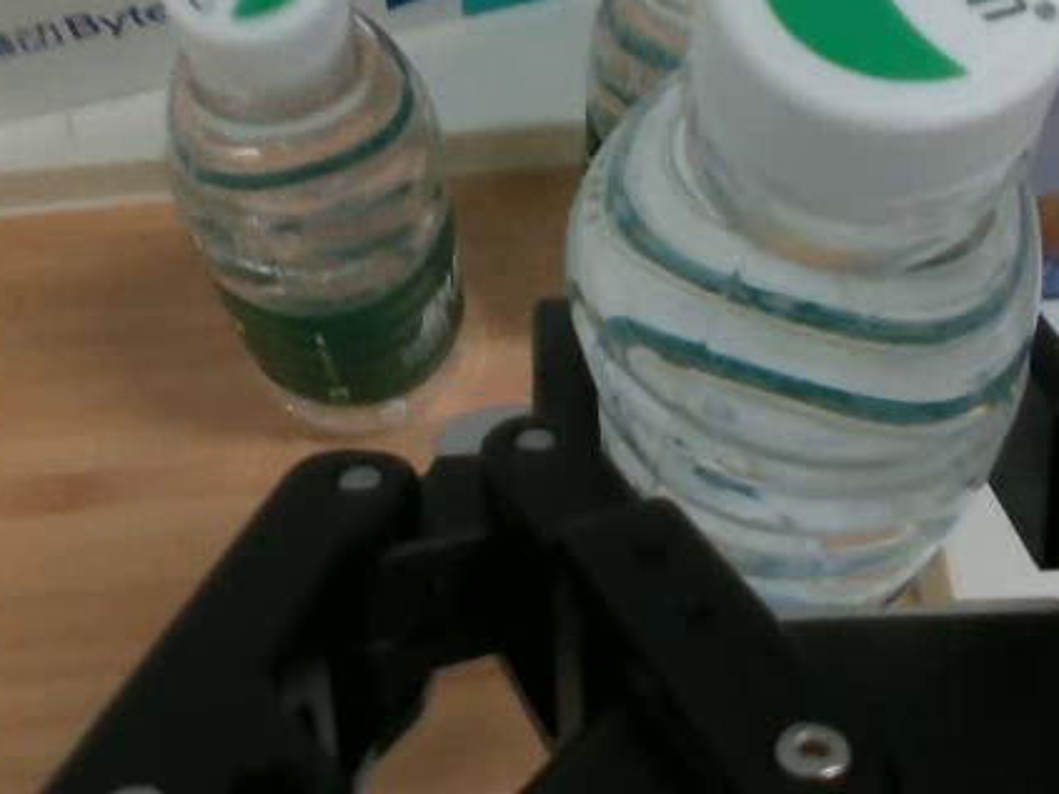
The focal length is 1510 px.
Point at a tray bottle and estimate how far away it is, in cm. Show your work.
Position in the image: (306, 181)
Opposite edges: (170, 179), (441, 141)
Span in the image = √((441 - 170)² + (179 - 141)²) = 274 px
True span ≈ 5.9 cm
Depth = focal length · true span / span in the image = 1510 · 5.9 / 274 = 32.5 cm
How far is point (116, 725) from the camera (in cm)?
10.5
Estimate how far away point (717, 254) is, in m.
0.15
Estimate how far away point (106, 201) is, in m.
0.48
